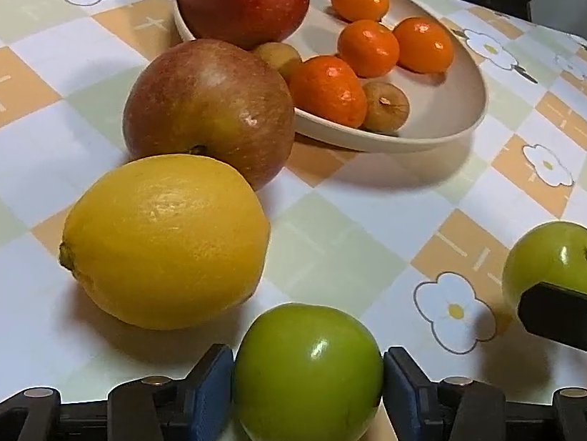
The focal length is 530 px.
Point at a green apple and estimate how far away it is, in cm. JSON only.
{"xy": [309, 366], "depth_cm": 13.2}
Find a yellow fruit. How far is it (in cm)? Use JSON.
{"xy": [166, 243], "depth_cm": 14.2}
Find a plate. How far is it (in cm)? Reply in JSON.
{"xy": [448, 104], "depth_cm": 31.2}
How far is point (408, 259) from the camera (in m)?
0.23
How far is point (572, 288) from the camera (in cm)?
17.7
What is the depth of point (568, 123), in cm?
38.0
